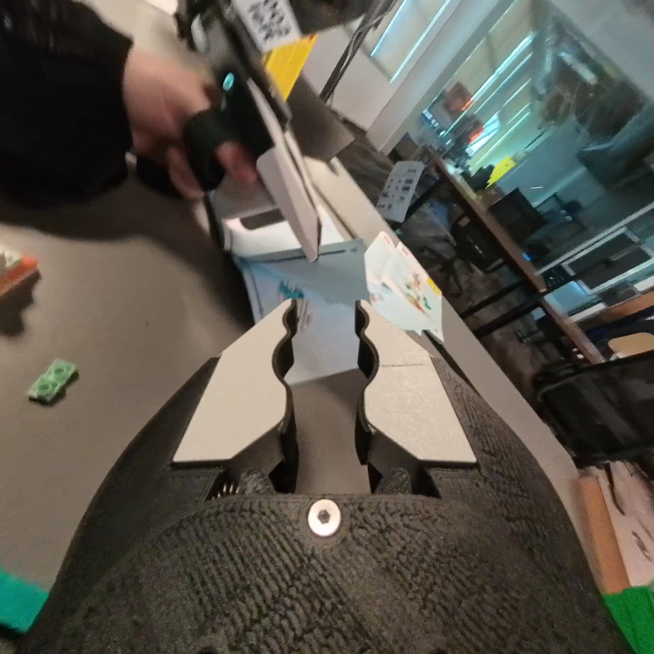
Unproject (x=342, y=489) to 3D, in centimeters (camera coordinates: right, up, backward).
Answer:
(1.0, -10.5, -17.8)

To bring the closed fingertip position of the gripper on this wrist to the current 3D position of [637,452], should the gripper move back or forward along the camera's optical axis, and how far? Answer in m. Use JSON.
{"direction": "forward", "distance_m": 1.265}

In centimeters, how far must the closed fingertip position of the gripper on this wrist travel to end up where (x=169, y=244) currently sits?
13.0

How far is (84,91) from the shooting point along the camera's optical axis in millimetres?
154

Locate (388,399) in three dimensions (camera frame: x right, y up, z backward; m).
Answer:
(0.018, -0.021, -0.079)

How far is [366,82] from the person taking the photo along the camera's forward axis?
392.3 cm

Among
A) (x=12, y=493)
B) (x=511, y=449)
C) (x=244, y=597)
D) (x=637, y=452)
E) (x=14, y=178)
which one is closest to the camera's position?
(x=244, y=597)

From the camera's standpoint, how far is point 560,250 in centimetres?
488.4

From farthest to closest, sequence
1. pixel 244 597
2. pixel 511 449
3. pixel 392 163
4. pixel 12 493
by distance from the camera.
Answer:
pixel 392 163
pixel 12 493
pixel 511 449
pixel 244 597

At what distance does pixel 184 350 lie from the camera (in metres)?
0.163

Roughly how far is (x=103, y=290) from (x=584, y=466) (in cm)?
316.5

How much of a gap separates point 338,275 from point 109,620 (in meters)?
0.161

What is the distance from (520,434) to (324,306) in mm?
396

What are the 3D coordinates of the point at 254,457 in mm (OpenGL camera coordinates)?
(-18, -32, -66)

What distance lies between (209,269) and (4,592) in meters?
0.175

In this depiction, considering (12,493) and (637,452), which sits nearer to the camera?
(12,493)

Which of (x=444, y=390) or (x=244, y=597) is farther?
(x=444, y=390)

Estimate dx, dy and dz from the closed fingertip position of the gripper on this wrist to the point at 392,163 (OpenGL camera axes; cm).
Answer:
(114.5, 285.8, -466.1)

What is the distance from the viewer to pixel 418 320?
1.266 feet

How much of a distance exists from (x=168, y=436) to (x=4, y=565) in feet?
0.278

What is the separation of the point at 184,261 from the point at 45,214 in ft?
0.238

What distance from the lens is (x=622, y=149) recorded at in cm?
415.8

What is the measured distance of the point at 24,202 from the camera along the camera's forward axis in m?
0.152

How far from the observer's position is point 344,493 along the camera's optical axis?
7.01 inches

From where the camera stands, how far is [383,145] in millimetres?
4626

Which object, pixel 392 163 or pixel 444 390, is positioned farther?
pixel 392 163

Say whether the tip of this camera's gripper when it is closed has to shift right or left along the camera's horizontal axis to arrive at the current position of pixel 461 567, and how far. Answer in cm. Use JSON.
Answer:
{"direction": "right", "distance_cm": 2.2}
